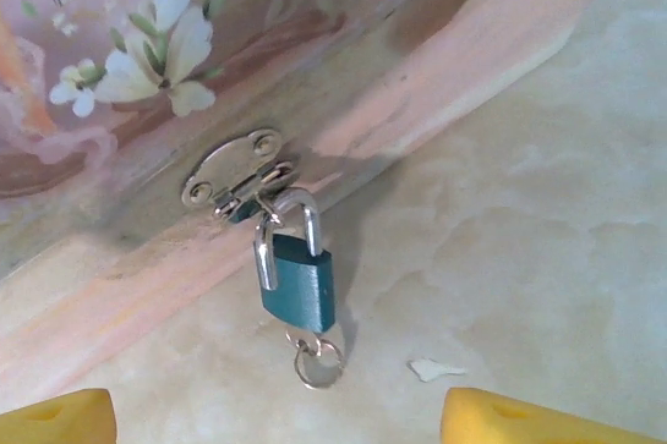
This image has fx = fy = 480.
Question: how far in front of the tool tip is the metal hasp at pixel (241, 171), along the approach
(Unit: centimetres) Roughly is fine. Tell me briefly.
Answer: 3 cm ahead.

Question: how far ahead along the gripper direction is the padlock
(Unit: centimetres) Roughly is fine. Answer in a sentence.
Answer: The padlock is 5 cm ahead.

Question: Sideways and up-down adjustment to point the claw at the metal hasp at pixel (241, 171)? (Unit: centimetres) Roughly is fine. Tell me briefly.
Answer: Roughly 1 cm left and 4 cm up.

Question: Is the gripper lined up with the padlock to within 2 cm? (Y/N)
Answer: Y

